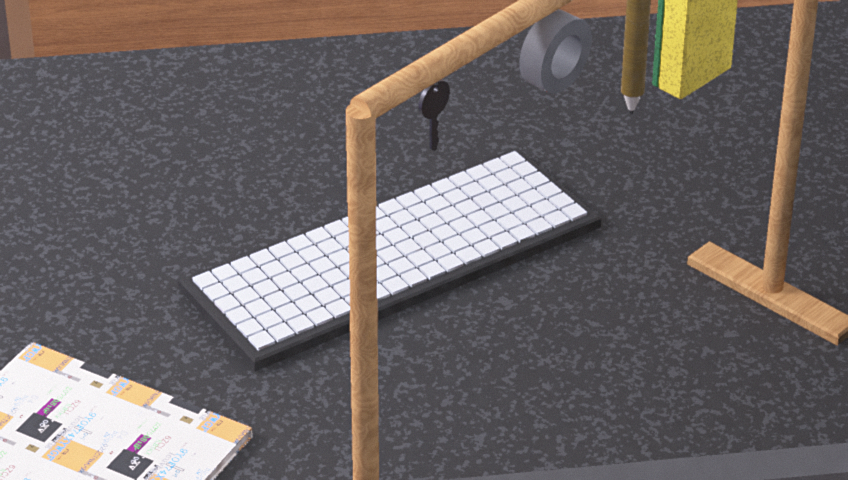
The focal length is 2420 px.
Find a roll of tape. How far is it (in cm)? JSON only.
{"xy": [560, 40], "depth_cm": 163.1}
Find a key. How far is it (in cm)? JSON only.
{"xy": [433, 107], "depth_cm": 158.8}
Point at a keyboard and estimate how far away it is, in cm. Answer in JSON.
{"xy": [414, 256], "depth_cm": 210.8}
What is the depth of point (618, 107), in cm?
231.9
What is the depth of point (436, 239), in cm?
212.8
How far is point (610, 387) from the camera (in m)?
1.999
